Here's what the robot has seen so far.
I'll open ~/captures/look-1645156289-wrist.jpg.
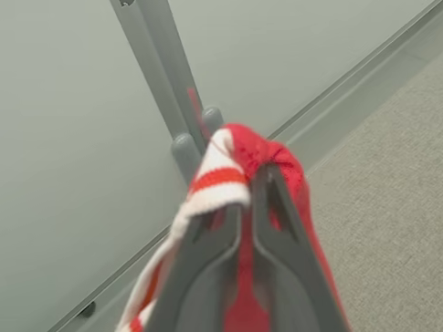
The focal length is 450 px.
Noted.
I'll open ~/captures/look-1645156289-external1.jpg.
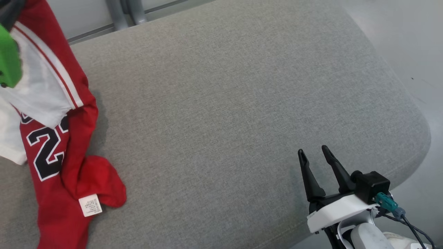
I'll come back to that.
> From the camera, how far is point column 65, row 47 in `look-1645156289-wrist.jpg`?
It's roughly 0.497m from the lens.
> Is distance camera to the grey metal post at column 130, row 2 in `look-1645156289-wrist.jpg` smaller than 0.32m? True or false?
false
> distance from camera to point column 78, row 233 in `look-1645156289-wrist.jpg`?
The camera is 0.655m from point column 78, row 233 in `look-1645156289-wrist.jpg`.
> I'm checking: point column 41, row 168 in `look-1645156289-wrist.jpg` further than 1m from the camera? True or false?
false
